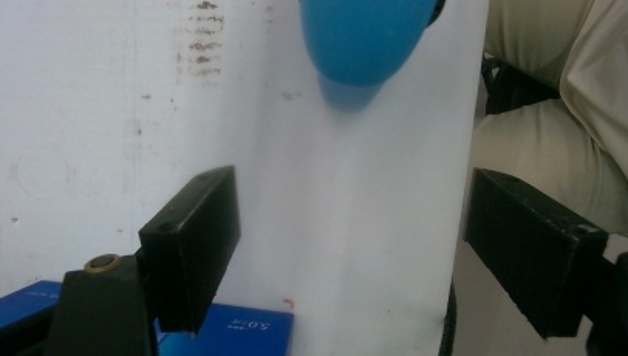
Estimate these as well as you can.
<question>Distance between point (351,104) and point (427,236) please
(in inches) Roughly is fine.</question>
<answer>5 in</answer>
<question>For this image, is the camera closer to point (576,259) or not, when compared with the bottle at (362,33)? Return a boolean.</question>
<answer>true</answer>
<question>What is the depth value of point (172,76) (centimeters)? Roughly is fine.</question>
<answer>29 cm</answer>
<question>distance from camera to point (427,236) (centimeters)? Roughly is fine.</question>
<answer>30 cm</answer>
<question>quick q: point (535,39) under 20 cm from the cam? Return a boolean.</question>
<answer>false</answer>
